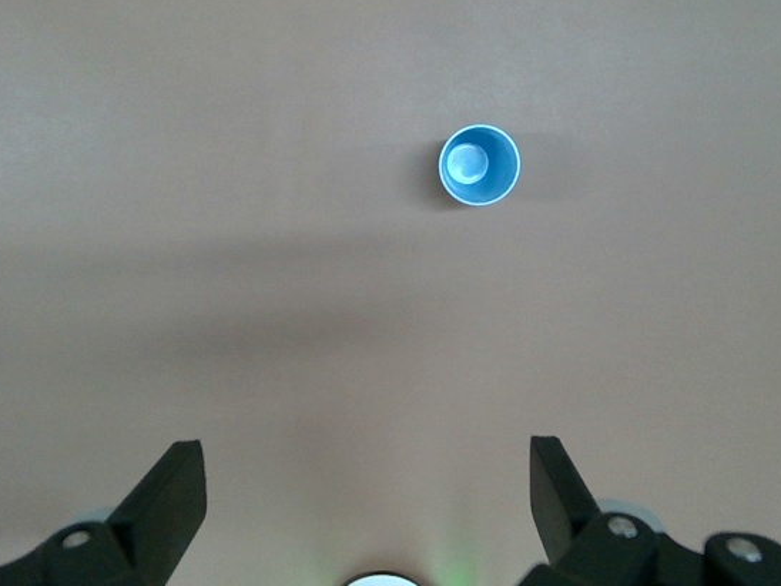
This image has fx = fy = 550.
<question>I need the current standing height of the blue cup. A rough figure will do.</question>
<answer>It stands 0.06 m high.</answer>
